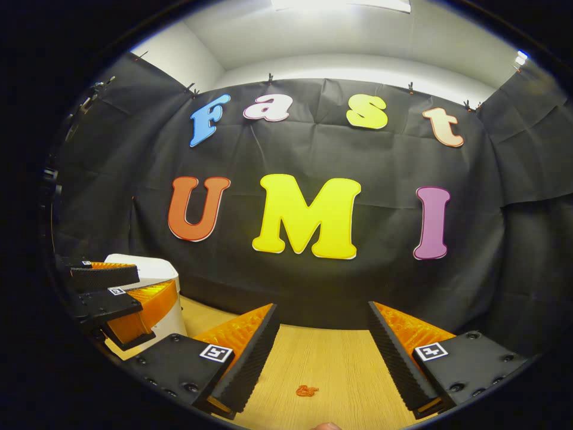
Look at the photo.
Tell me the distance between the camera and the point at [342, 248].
I'd say 61.6cm.
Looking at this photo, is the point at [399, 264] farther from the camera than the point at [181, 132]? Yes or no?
no
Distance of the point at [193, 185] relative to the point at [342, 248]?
62.4cm
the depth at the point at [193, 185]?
Close to 68.8cm.
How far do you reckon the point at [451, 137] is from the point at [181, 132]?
Around 127.4cm.
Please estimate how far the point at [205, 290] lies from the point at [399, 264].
It's about 77.3cm.
